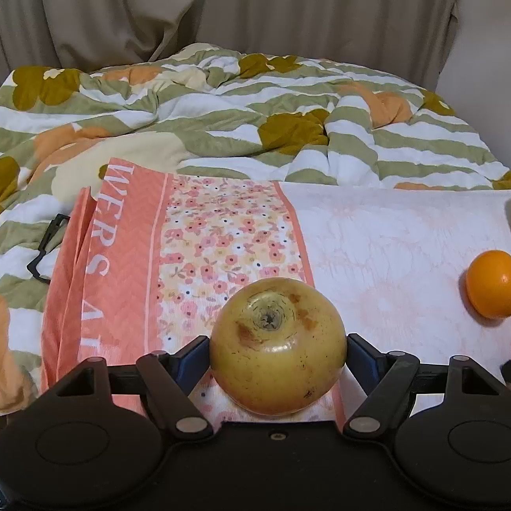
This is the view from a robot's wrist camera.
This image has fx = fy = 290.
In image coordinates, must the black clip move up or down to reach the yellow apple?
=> down
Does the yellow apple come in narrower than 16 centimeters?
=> yes
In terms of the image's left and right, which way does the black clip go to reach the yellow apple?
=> right
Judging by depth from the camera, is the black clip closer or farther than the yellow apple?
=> farther
